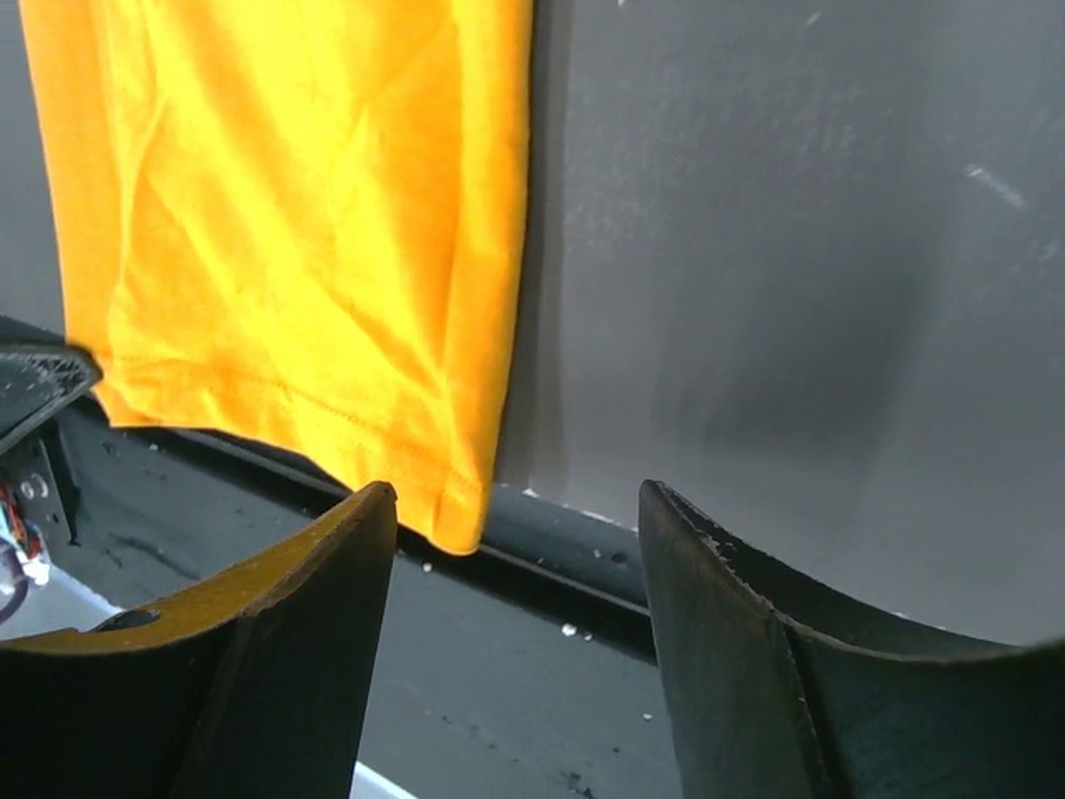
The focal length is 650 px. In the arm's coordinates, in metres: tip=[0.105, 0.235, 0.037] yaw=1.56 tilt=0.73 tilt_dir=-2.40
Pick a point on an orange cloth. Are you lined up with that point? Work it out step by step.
Orange cloth: pixel (287, 182)
Going straight down, the gripper lands at: (574, 448)
Offset right in the image ~ -0.087 m
Offset up in the image ~ 0.065 m
Image right, in the arm's axes = (cos(yaw), sin(yaw)) = (cos(1.56), sin(1.56)) = (0.011, 1.000)
Image up, in the arm's axes = (-sin(yaw), cos(yaw)) = (-1.000, 0.011)
Move = offset right * image right + offset up * image up = -0.087 * (0.011, 1.000) + 0.065 * (-1.000, 0.011) = (-0.066, -0.086) m
Goal = tip + move = (0.105, 0.235) + (-0.066, -0.086) = (0.039, 0.149) m
Length of the move = sqrt((-0.066)**2 + (-0.086)**2) = 0.108 m
Lined up (within 0.02 m)? 0.108 >= 0.02, so no
